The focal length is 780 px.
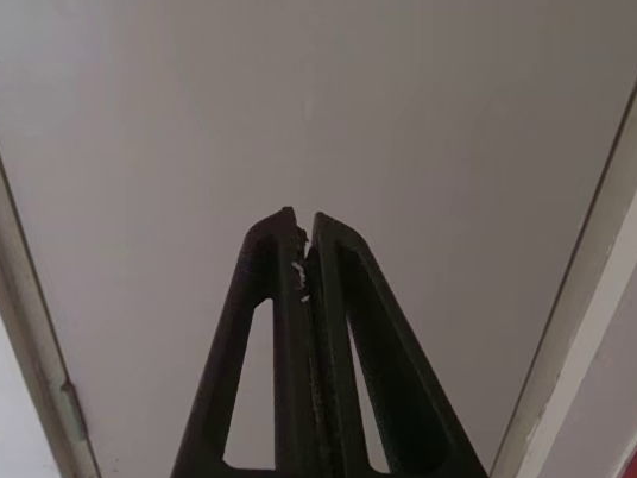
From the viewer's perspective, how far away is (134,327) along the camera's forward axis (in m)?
0.779

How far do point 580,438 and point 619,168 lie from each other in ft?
1.123

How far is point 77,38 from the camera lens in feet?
1.831

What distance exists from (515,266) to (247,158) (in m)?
0.272

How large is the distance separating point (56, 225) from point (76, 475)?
0.434 metres

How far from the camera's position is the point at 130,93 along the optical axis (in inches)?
23.28

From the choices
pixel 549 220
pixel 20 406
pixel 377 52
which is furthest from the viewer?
pixel 20 406

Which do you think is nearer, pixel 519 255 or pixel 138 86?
pixel 138 86

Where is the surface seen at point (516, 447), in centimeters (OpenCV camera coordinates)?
(23.2, 24.6, 93.5)

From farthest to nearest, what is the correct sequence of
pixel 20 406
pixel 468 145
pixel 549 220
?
pixel 20 406 > pixel 549 220 > pixel 468 145

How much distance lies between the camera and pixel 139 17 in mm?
550

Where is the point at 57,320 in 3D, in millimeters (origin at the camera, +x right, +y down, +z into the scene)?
(-267, 82, 768)

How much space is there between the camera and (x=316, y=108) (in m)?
0.609

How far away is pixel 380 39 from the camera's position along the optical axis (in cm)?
57.1

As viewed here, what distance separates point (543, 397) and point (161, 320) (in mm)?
423

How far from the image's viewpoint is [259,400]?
33.19 inches

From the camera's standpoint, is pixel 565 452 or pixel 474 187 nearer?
pixel 474 187

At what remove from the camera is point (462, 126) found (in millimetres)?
625

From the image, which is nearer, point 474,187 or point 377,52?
point 377,52

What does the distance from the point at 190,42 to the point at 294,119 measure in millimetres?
102

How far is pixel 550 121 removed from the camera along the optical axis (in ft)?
2.050

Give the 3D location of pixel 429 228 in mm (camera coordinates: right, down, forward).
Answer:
(96, -9, 698)

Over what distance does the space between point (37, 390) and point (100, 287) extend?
0.171 m
